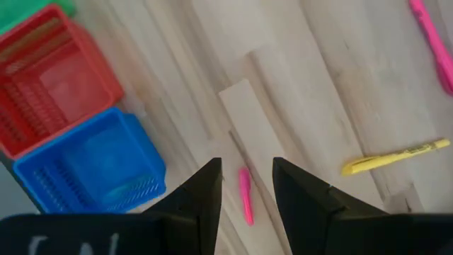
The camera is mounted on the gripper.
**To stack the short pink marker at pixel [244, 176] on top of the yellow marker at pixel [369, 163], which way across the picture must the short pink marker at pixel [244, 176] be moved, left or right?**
Right

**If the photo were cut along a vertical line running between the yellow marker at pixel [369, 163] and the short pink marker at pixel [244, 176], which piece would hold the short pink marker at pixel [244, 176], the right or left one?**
Left

